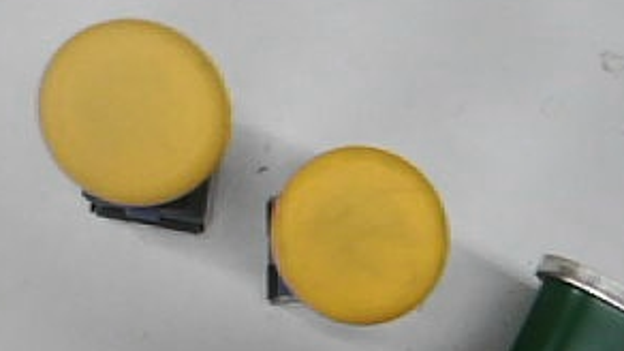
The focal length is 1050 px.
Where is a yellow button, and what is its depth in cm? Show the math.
Pixel: (133, 101)
Endpoints: (41, 112), (229, 112)
Apparent span = 229 - 41 = 188 px
Physical span ≈ 3.8 cm
Distance = focal length · physical span / apparent span = 1050 · 3.8 / 188 = 21.2 cm
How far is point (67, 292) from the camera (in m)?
0.286
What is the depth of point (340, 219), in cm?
22.3
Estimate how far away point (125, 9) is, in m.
0.289
